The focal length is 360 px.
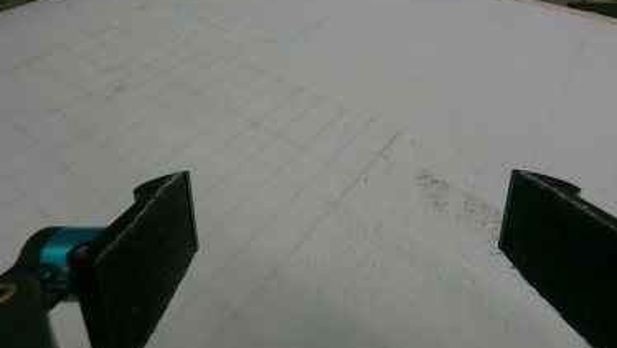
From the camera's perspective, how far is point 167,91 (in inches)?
10.07

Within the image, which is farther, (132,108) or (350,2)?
(350,2)

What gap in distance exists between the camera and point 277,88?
25.8 cm

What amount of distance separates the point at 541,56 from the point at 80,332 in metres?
0.354

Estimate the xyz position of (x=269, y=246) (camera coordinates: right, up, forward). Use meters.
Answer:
(-0.018, -0.034, 0.169)

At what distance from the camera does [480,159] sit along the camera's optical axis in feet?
0.686

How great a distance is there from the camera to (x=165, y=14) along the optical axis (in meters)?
0.344

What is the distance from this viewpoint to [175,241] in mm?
88

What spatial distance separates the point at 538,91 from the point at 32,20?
440mm

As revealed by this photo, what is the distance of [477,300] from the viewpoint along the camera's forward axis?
5.95 inches

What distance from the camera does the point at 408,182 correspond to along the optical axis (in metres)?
0.196

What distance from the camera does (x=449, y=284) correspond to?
0.156 meters

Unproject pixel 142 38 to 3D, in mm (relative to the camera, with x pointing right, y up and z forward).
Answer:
(-144, 117, 310)

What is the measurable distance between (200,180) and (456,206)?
13.7 centimetres

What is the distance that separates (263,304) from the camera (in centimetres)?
15.1

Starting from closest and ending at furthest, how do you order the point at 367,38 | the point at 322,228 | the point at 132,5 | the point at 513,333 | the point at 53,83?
the point at 513,333, the point at 322,228, the point at 53,83, the point at 367,38, the point at 132,5

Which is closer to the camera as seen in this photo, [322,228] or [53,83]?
[322,228]

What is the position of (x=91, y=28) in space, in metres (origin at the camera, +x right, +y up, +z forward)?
(-0.196, 0.131, 0.323)

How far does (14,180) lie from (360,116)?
0.674 feet

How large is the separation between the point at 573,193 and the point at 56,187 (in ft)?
0.747

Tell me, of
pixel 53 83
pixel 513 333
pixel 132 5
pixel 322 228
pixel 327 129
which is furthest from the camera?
pixel 132 5

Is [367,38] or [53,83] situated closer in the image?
[53,83]

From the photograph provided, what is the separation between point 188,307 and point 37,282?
0.322ft
